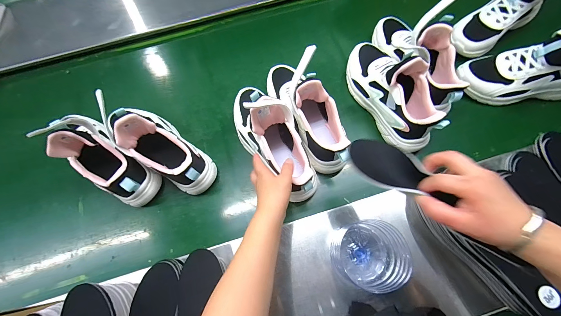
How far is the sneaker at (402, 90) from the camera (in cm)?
51.2
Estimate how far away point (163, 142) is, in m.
0.44
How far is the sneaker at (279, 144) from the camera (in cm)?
47.3
